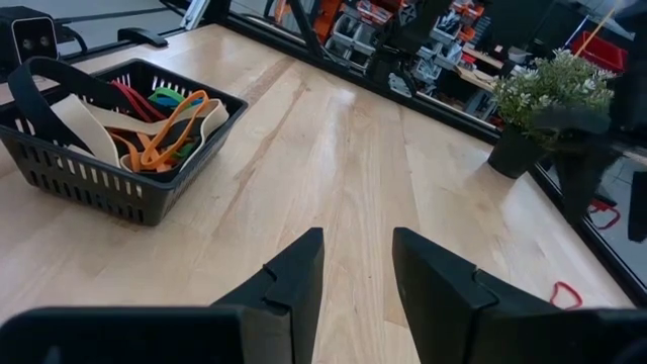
> How far to go forward till I'm level with the small black slotted plastic bin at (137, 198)?
about 3.7 inches
> Relative to my fingertips, how far to the side is the small black slotted plastic bin?
left 5.1 inches
